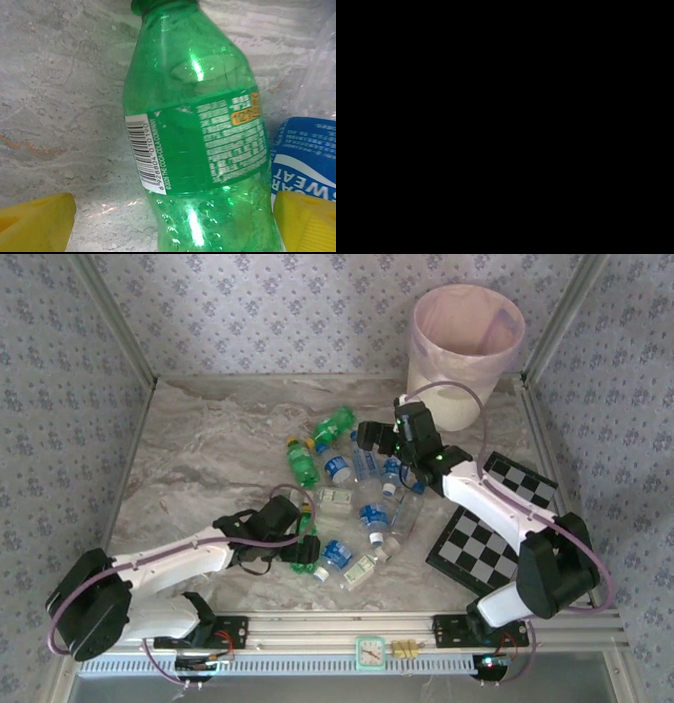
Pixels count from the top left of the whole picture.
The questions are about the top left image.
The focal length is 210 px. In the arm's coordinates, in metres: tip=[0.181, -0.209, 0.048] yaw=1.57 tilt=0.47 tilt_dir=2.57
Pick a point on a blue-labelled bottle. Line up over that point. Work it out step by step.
Blue-labelled bottle: at (304, 157)
Spot straight below the gripper: (158, 180)
Gap right in the image ≈ 0.069 m
Gap up in the image ≈ 0.018 m
Image right, in the arm's axes = (cos(yaw), sin(yaw)) = (cos(1.57), sin(1.57)) = (0.001, 1.000)
Image up, in the arm's axes = (-sin(yaw), cos(yaw)) = (-1.000, 0.001)
Move = gap right * image right + gap up * image up = 0.069 * (0.001, 1.000) + 0.018 * (-1.000, 0.001) = (-0.018, 0.069) m
Target = tip + move = (0.181, -0.209) + (-0.018, 0.069) = (0.163, -0.140) m
Distance to move = sqrt((-0.018)^2 + 0.069^2) = 0.071 m
Lined up before moving (within 0.02 m)? 0.071 >= 0.02, so no
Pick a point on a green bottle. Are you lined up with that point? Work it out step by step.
Green bottle: at (194, 136)
Spot straight below the gripper: (158, 180)
Gap right in the image ≈ 0.003 m
Gap up in the image ≈ 0.032 m
Image right, in the arm's axes = (cos(yaw), sin(yaw)) = (cos(1.57), sin(1.57)) = (0.001, 1.000)
Image up, in the arm's axes = (-sin(yaw), cos(yaw)) = (-1.000, 0.001)
Move = gap right * image right + gap up * image up = 0.003 * (0.001, 1.000) + 0.032 * (-1.000, 0.001) = (-0.032, 0.003) m
Target = tip + move = (0.181, -0.209) + (-0.032, 0.003) = (0.149, -0.206) m
Distance to move = sqrt((-0.032)^2 + 0.003^2) = 0.032 m
Lined up (within 0.02 m)? 0.032 >= 0.02, so no
